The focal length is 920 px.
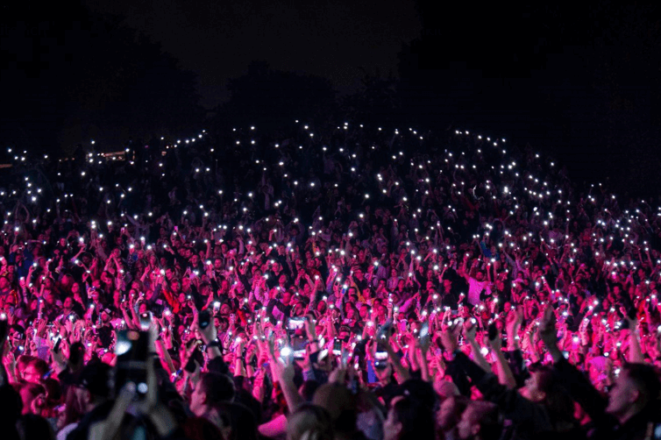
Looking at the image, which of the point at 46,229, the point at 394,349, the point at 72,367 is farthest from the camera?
the point at 46,229

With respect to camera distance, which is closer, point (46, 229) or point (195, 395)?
point (195, 395)

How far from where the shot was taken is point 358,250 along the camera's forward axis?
56.7ft

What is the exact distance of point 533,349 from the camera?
12.3 m

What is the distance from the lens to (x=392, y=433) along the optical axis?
4.39 metres

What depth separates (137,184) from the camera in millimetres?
19740

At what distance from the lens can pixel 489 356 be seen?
9064mm

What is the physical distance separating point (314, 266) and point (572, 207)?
989 cm

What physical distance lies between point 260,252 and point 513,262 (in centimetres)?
509

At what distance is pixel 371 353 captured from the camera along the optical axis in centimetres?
1078

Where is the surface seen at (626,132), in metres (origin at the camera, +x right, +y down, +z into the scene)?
(10.94, -3.22, 33.98)

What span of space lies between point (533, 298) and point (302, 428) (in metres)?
12.3

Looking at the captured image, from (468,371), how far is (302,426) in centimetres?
270

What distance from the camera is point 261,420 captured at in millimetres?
6404

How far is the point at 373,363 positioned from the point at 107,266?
745cm

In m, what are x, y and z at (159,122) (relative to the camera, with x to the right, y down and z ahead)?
(-13.40, -7.63, 71.82)

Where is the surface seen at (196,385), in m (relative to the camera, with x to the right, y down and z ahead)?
(-0.74, 0.92, 5.06)

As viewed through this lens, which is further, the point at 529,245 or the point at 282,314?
the point at 529,245

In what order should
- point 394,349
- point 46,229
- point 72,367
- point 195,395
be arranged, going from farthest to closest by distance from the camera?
point 46,229
point 394,349
point 72,367
point 195,395

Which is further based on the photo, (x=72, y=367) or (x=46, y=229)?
(x=46, y=229)

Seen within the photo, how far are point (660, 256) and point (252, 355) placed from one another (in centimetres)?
1242

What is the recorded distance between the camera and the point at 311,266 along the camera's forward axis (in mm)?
15852

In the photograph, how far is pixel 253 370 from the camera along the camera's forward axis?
1146 centimetres
